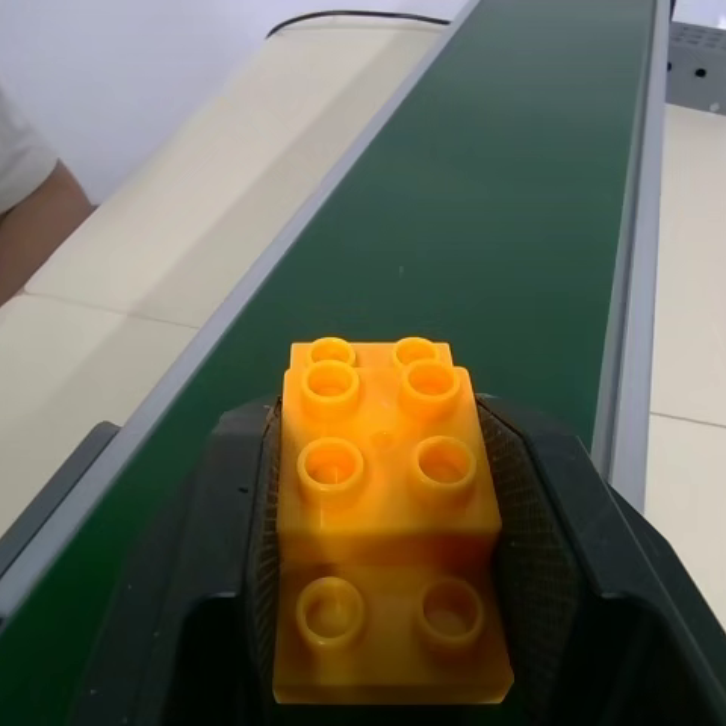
How much is the width of the block located at 386,480 (centimeters)?
2.9 centimeters
Can you tell how far the block located at 386,480 is from the camera (centimeters)?
8.2 centimeters
